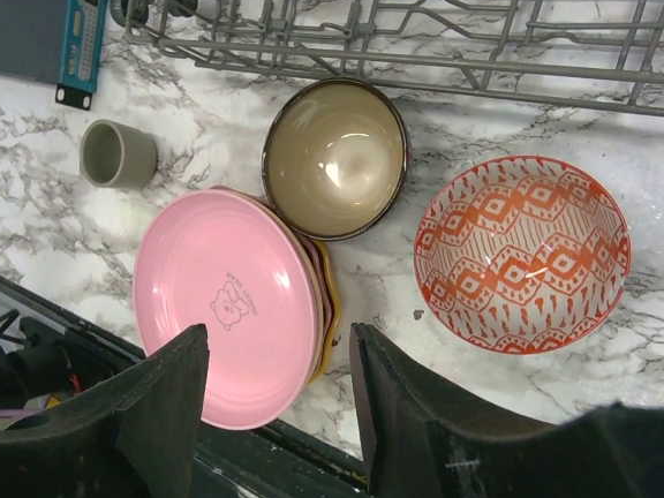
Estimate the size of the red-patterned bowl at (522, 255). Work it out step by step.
Physical size: about 11.7 cm
Opposite edges: (522, 156), (522, 354)
Size in pixels = 354 - 156 = 198 px
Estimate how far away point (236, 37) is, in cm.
41.8
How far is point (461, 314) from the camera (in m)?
0.301
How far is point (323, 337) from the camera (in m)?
0.354
